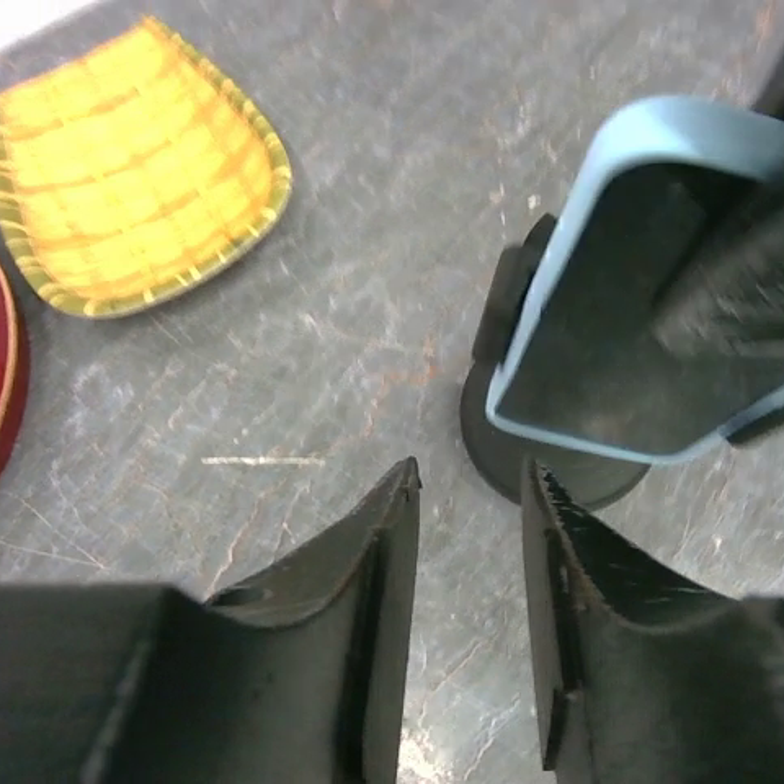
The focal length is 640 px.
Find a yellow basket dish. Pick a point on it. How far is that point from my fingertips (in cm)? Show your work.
Where the fingertips would meet: at (471, 474), depth ≈ 14.9 cm
Yellow basket dish: at (136, 172), depth ≈ 41.9 cm
Forward = object depth - fingertip depth = 41.9 - 14.9 = 27.0 cm
Right of the fingertips ≈ -22.4 cm
Down from the fingertips ≈ -16.5 cm
Straight-line distance = √(forward² + right² + down²) = √(27.0² + (-22.4)² + (-16.5)²) = 38.8 cm
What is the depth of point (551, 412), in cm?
20.8
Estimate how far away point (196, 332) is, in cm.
38.9
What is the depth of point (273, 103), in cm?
44.7
